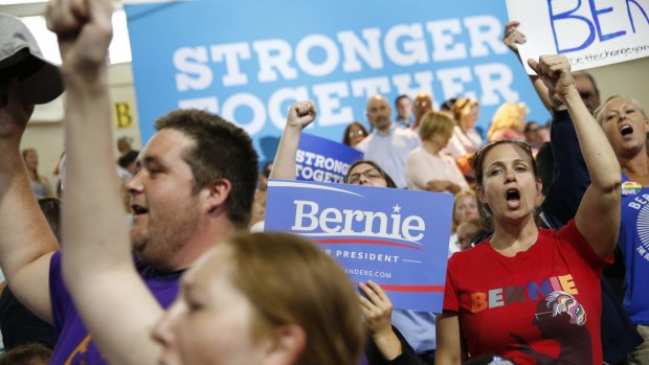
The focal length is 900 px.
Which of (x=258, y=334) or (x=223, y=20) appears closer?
(x=258, y=334)

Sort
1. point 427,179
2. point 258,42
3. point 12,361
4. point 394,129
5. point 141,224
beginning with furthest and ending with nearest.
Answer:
point 258,42
point 394,129
point 427,179
point 12,361
point 141,224

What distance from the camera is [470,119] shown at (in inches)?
403

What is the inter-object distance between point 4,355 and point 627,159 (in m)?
2.74

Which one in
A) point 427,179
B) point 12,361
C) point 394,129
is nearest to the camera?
point 12,361

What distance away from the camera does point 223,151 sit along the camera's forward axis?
7.56 ft

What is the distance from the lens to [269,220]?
3195 mm

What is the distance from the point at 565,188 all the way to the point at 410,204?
75 centimetres

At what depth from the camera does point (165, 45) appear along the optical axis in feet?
36.8

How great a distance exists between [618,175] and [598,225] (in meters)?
0.19

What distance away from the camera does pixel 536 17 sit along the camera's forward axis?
14.6 ft

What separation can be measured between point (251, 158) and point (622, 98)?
92.7 inches

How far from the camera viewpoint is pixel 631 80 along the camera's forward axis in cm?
1049

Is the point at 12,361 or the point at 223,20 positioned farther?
the point at 223,20

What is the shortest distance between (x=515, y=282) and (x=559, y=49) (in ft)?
5.70

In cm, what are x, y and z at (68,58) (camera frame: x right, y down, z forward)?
(-38, -18, 133)

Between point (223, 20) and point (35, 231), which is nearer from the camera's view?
point (35, 231)

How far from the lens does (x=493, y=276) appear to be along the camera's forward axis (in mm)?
3156

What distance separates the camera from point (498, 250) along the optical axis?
3291 millimetres

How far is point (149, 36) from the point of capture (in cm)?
1121

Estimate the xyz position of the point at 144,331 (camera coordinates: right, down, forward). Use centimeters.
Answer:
(-29, 24, 145)

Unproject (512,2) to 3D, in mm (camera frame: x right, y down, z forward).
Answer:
(939, -900, 4492)

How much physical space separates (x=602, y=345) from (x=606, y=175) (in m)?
0.68
